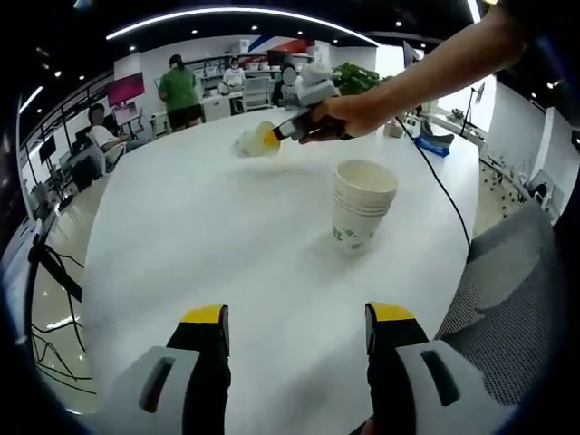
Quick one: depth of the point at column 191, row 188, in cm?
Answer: 39.0
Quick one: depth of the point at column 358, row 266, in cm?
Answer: 24.3
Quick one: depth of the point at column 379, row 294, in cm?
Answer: 21.2
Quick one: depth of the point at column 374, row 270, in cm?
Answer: 23.8
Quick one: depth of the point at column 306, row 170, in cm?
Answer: 44.0
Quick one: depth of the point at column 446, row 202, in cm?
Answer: 36.2
